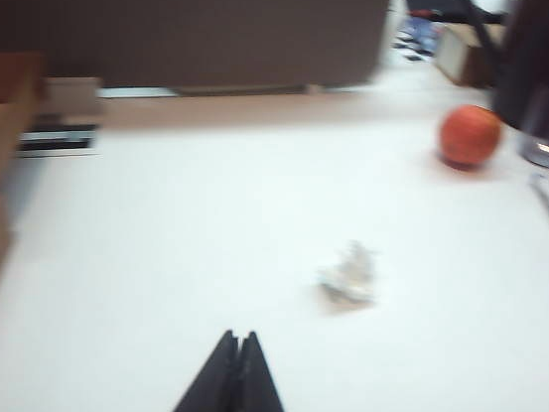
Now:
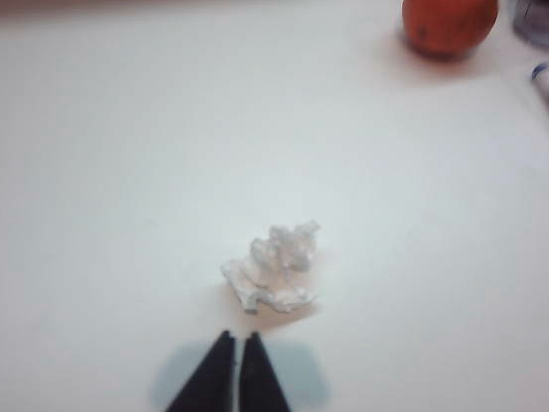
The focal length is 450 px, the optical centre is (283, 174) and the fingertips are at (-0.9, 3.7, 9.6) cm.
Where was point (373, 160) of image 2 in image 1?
[416, 222]
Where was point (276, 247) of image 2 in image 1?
[356, 252]
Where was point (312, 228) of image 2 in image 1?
[375, 252]
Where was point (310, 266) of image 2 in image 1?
[372, 278]
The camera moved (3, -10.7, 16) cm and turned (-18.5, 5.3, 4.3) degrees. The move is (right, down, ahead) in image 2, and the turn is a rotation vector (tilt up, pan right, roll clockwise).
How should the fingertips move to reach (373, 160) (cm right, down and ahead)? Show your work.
Match in image 1: (416, 222)
Lens distortion: small
With the camera's turn undone = (416, 222) rotated by (18.5, -5.3, -4.3) degrees = (372, 67)
Disparity in y = 67 - 160 = -93 px
Pixels from centre = 67 - 174 = -107 px
Depth = (focal length · move down - pixels from centre · move ahead) / disparity = (450 · (-10.7) - (-107) · 16) / (-93) = (-4815 - (-1712)) / (-93) = -3103 / (-93) = 33.4 cm
Right of the camera = (x - centre x) · depth / focal length = (373 - 283) · 33.4 / 450 = 6.7 cm
Down from the camera = (y - centre y) · depth / focal length = (160 - 174) · 33.4 / 450 = -1.0 cm
Offset = (right, down, depth) - fingertips = (6.7, -1.0, 33.4) - (-0.9, 3.7, 9.6) = (7.6, -4.7, 23.8) cm
Is that point where the fingertips would close? no
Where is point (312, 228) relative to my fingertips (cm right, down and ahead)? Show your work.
Match in image 1: (375, 252)
Lens distortion: small
With the camera's turn undone = (375, 252) rotated by (18.5, -5.3, -4.3) degrees = (332, 100)
Disparity in y = 100 - 228 = -128 px
Pixels from centre = 100 - 174 = -74 px
Depth = (focal length · move down - pixels from centre · move ahead) / disparity = (450 · (-10.7) - (-74) · 16) / (-128) = (-4815 - (-1184)) / (-128) = -3631 / (-128) = 28.4 cm
Right of the camera = (x - centre x) · depth / focal length = (312 - 283) · 28.4 / 450 = 1.8 cm
Down from the camera = (y - centre y) · depth / focal length = (228 - 174) · 28.4 / 450 = 3.4 cm
Offset = (right, down, depth) - fingertips = (1.8, 3.4, 28.4) - (-0.9, 3.7, 9.6) = (2.7, -0.3, 18.8) cm
Is that point where the fingertips would close? no
